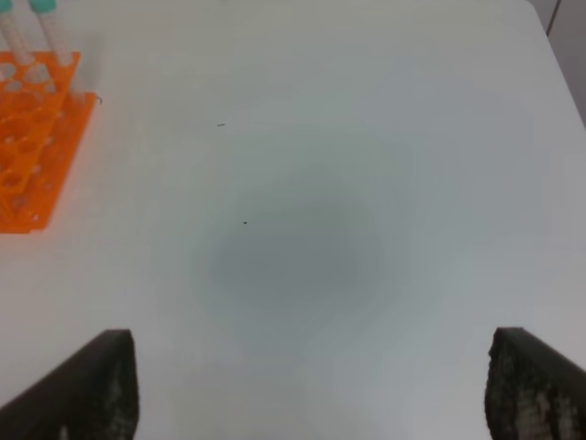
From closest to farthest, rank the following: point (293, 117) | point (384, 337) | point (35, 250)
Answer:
point (384, 337) → point (35, 250) → point (293, 117)

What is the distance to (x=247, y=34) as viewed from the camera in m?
0.638

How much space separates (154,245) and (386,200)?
0.196 metres

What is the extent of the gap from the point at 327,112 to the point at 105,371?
1.558 ft

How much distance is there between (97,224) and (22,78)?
6.00 inches

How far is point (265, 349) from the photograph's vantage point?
1.286ft

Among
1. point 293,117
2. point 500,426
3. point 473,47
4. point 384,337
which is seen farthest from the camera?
point 473,47

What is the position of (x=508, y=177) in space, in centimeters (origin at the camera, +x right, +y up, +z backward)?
(18.7, 3.6, -49.3)

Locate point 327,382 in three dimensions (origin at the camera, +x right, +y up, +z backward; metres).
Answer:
(0.023, -0.108, -0.376)

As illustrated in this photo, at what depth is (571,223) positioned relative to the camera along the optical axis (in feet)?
1.512

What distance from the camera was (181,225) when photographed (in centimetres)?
46.3

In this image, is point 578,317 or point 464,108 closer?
point 578,317

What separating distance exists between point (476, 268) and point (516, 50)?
0.984 ft

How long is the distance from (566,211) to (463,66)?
0.205m

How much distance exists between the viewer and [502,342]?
112mm

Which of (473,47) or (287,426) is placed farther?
(473,47)

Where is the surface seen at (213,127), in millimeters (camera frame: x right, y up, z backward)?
(-76, 89, -540)

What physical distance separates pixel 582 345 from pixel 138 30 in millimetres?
542

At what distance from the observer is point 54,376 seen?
9.5 cm

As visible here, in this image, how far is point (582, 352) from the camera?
389 mm

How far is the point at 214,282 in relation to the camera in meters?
0.427

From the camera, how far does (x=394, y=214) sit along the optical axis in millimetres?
468

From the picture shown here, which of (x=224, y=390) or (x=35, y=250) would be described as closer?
(x=224, y=390)
